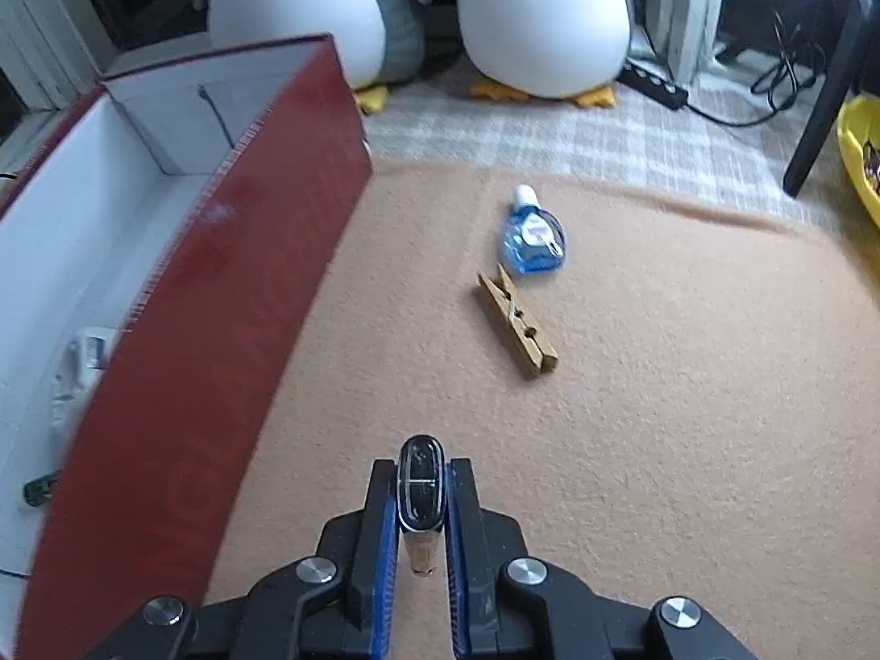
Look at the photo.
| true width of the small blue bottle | 1.2 inches. |
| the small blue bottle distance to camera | 9.5 inches. |
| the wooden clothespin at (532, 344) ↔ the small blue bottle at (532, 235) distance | 2.3 inches. |
